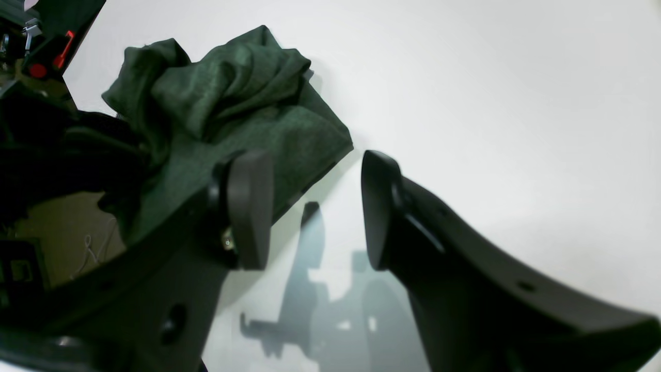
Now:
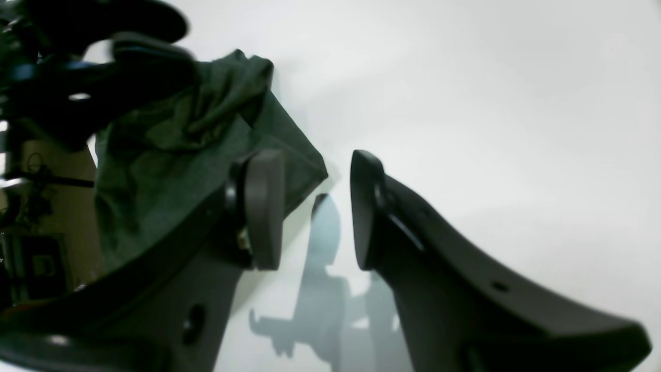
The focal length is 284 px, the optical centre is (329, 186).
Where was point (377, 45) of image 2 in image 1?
[402, 27]
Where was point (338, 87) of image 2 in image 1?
[365, 65]
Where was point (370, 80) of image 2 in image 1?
[396, 59]
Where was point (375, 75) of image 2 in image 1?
[401, 54]
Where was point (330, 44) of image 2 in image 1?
[355, 26]
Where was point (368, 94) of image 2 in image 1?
[395, 71]
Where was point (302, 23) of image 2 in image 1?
[326, 7]
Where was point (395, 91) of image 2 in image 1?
[421, 68]
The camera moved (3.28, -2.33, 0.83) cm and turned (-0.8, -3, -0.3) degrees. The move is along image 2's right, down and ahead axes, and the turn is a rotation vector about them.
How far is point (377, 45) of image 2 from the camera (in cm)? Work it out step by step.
Match in image 1: (402, 27)
Lens distortion: small
With the camera's turn undone = (402, 27) rotated by (0.8, 3, 0.3) degrees = (420, 20)
Shift in x = 420 − 377 = 43 px
Pixels from centre = 420 − 329 = 91 px
Depth = (focal length × move right − pixels from centre × move ahead) / shift = (284 × 3.28 − 91 × 0.83) / 43 = (931.52 − 75.53) / 43 = 855.99 / 43 = 19.9 cm
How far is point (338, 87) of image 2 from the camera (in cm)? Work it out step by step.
Match in image 1: (365, 65)
Lens distortion: small
With the camera's turn undone = (365, 65) rotated by (0.8, 3, 0.3) degrees = (381, 60)
Shift in x = 381 − 338 = 43 px
Pixels from centre = 381 − 329 = 52 px
Depth = (focal length × move right − pixels from centre × move ahead) / shift = (284 × 3.28 − 52 × 0.83) / 43 = (931.52 − 43.16) / 43 = 888.36 / 43 = 20.7 cm
